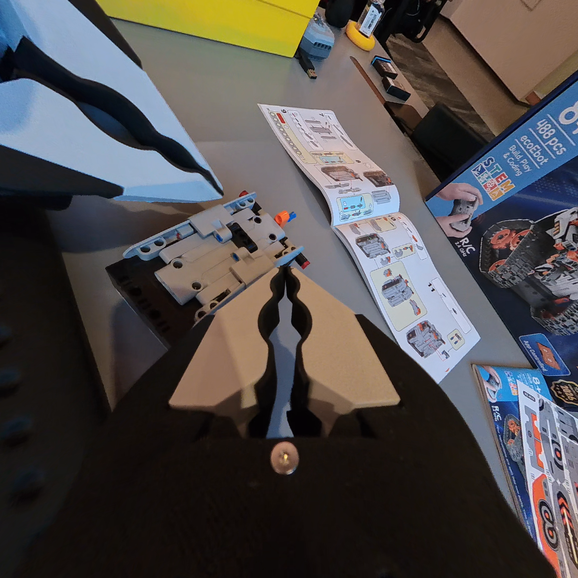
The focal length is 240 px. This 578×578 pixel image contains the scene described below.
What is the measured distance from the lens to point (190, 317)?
5.26 inches

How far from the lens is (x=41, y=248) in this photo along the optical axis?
0.136 meters

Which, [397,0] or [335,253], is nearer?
[335,253]

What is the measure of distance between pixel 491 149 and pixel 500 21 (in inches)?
306.66

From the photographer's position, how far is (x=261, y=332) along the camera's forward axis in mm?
90

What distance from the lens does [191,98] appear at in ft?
0.823

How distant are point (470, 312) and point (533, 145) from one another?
0.188m

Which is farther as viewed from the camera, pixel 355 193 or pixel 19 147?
pixel 355 193

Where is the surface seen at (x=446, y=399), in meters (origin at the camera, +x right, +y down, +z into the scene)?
(0.042, 0.030, 0.065)

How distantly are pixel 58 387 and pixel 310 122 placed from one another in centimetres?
36.5

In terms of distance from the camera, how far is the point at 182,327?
0.427 ft

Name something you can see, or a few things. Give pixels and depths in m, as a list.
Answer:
- blue kit box [531, 234]: 0.275 m

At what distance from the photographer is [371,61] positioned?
508mm

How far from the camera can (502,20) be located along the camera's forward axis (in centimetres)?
472.0

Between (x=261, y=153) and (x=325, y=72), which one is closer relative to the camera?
(x=261, y=153)

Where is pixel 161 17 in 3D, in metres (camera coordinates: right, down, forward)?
(-0.138, -0.294, 0.263)

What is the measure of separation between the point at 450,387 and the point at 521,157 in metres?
0.260

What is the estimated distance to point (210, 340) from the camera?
84 millimetres
